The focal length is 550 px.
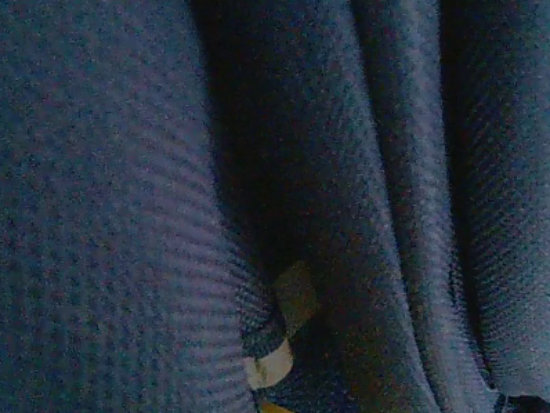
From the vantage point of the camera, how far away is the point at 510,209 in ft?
0.342

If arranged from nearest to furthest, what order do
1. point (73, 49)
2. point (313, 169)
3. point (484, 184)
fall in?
point (73, 49)
point (313, 169)
point (484, 184)

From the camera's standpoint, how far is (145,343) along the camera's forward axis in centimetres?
5.8

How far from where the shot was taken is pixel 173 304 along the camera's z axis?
62 mm

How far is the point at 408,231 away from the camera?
0.092 m

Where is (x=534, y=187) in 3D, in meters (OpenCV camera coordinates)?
(0.046, -0.003, 0.103)

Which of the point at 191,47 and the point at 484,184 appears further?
the point at 484,184

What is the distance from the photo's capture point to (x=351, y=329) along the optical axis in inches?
3.77

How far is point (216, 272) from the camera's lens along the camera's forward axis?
0.229 ft

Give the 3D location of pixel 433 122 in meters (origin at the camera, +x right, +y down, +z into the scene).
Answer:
(0.024, -0.013, 0.088)

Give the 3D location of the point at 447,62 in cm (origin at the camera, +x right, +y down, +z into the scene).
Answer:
(2.7, -2.3, 9.1)

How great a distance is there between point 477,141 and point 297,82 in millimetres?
41

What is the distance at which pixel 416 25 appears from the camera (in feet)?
0.258

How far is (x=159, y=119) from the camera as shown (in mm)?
60

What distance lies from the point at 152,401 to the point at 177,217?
0.069 feet

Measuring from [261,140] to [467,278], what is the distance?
57 mm

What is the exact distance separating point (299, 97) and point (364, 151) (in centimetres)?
1.3

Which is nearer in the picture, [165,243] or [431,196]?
[165,243]

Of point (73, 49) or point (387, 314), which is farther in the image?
point (387, 314)

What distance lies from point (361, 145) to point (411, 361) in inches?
1.72

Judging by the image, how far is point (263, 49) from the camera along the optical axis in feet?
0.231

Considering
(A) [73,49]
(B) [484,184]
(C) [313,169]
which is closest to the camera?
(A) [73,49]

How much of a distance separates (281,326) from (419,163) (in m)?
0.034
